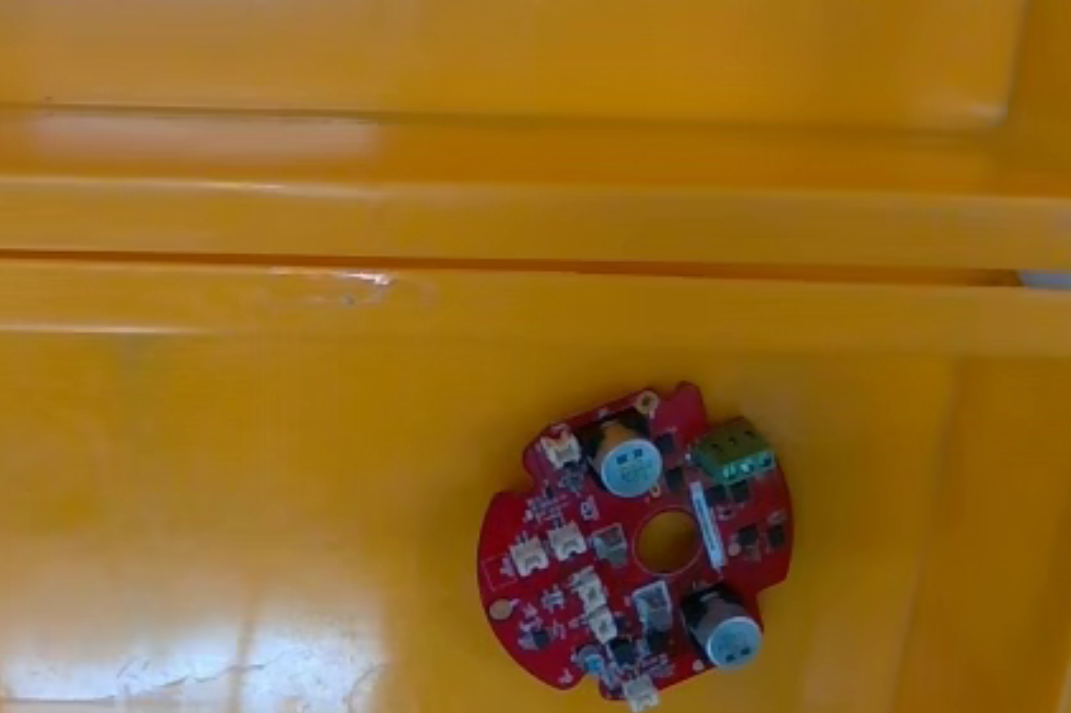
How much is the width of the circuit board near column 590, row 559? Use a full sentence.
Edge to edge, the circuit board near column 590, row 559 spans 0.090 m.

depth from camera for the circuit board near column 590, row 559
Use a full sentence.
Along the camera's viewing axis, the circuit board near column 590, row 559 is 0.271 m out.

